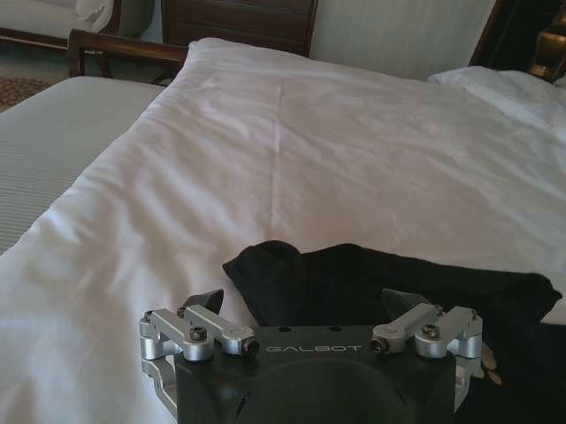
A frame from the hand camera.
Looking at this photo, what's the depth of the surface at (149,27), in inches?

116.9 inches

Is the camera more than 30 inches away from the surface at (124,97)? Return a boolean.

true

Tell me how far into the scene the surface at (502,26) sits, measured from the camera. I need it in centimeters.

293.3 centimeters

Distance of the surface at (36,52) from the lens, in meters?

2.933 meters

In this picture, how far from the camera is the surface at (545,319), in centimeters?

41.3 centimeters

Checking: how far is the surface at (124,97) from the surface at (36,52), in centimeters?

248.6 centimeters

